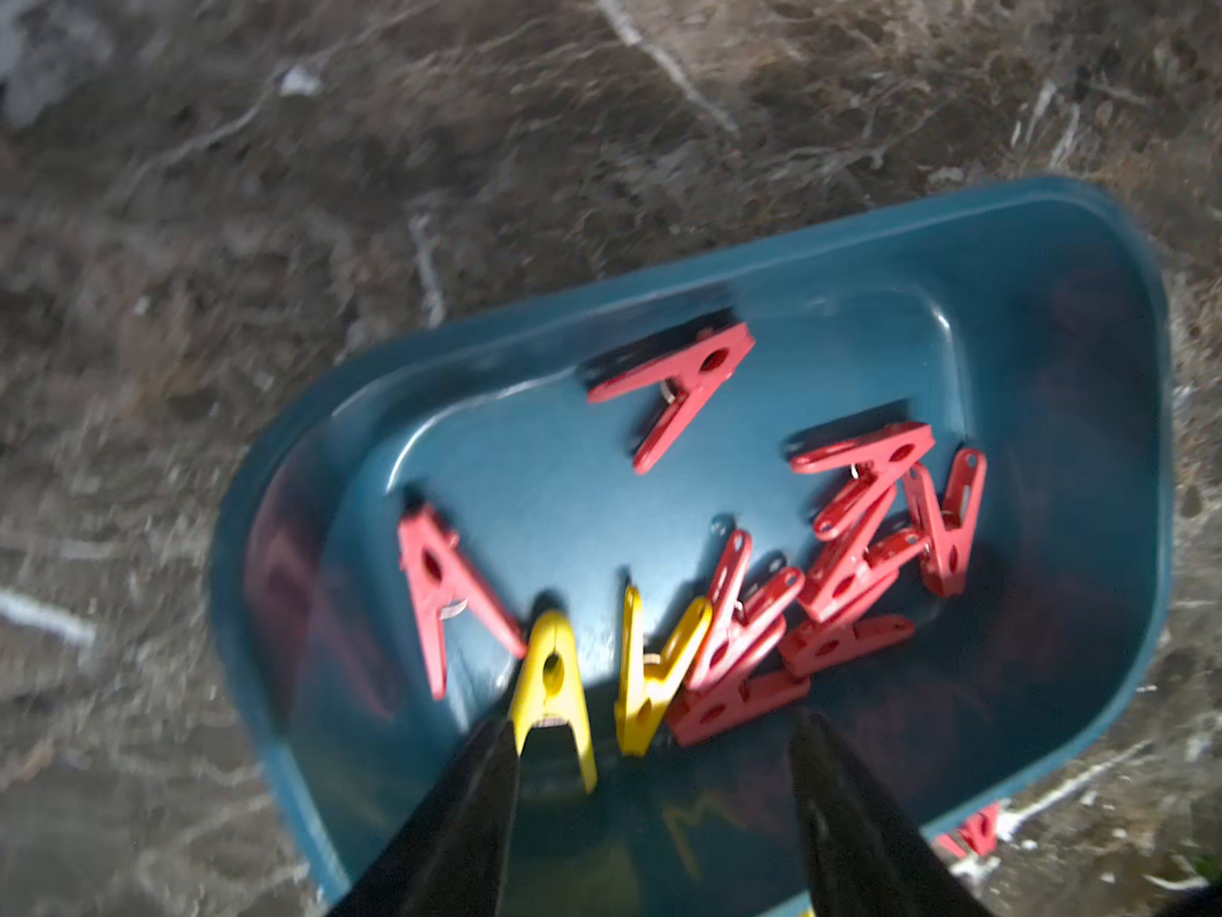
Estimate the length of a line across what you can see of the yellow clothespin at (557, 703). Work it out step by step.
Real size ~ 2.4 cm
Edges: (509, 712), (584, 699)
Apparent size = sqrt((584 - 509)**2 + (712 - 699)**2) = 76 px
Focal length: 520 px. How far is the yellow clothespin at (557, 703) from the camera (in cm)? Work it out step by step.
Depth = focal length * real size / apparent size = 520 * 2.4 / 76 = 16.4 cm
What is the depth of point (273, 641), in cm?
10.3
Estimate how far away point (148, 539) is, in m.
0.15
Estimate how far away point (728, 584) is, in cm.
18.0
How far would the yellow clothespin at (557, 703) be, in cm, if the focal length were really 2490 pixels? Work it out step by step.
Depth = focal length * real size / apparent size = 2490 * 2.4 / 76 = 78.6 cm
